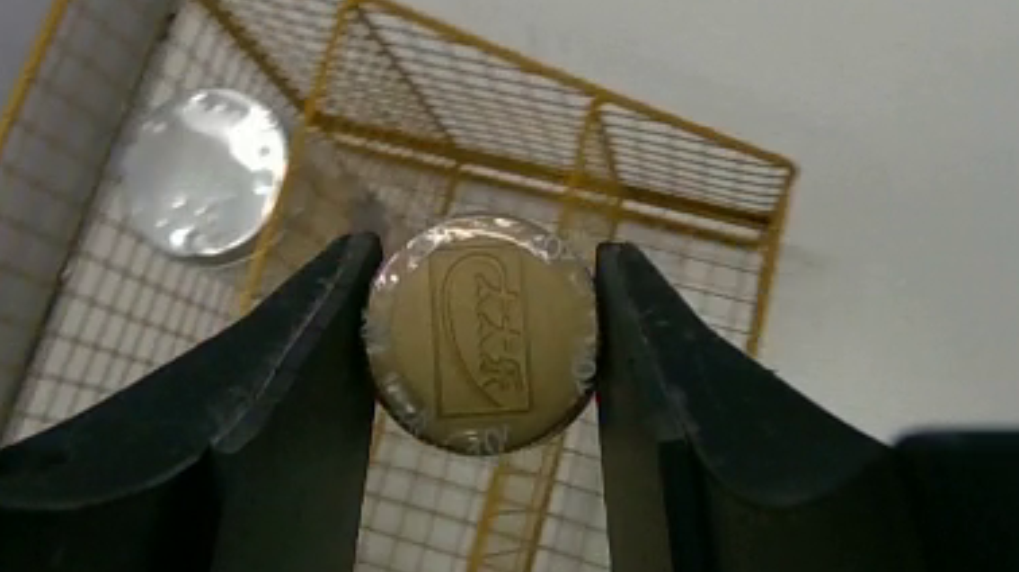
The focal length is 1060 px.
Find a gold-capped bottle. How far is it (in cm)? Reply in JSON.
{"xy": [481, 333], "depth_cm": 11.5}
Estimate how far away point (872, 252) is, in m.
0.485
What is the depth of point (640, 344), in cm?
10.2
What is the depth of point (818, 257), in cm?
48.8
